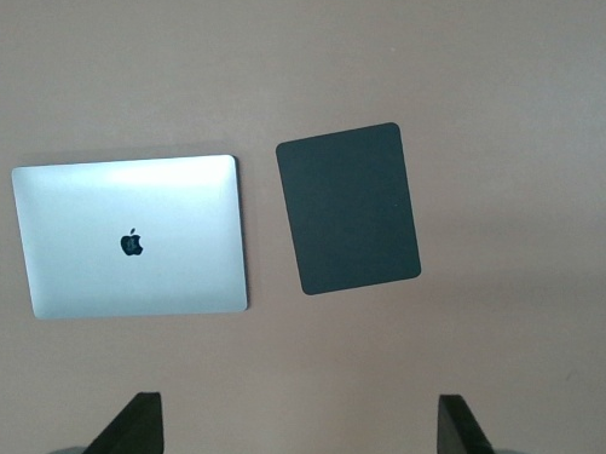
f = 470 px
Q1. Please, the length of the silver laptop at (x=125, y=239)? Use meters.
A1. 0.303

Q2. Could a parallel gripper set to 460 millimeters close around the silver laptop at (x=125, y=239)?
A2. Yep.

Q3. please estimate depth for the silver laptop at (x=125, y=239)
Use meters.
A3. 0.633

